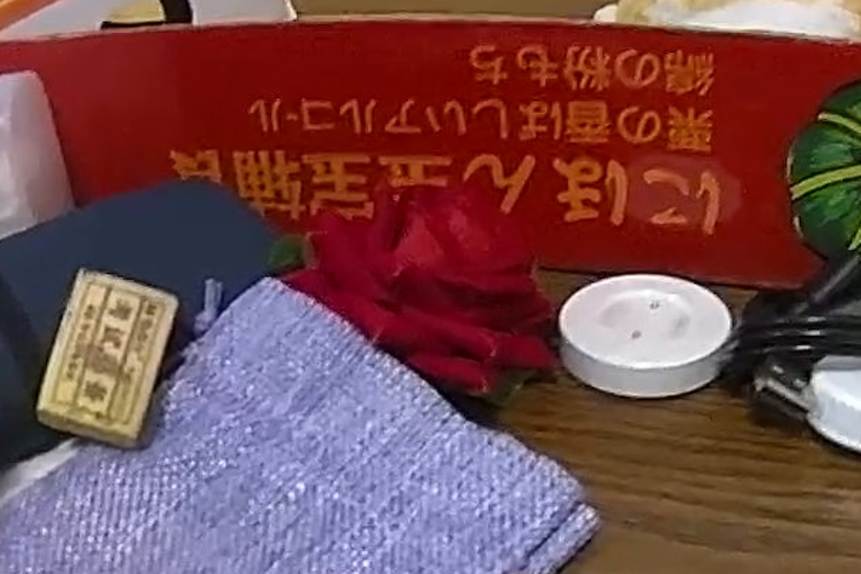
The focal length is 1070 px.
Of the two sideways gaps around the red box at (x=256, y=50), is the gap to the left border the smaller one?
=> yes
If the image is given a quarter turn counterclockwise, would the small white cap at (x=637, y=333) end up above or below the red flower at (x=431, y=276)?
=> above
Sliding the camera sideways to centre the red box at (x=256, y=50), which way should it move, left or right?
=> left
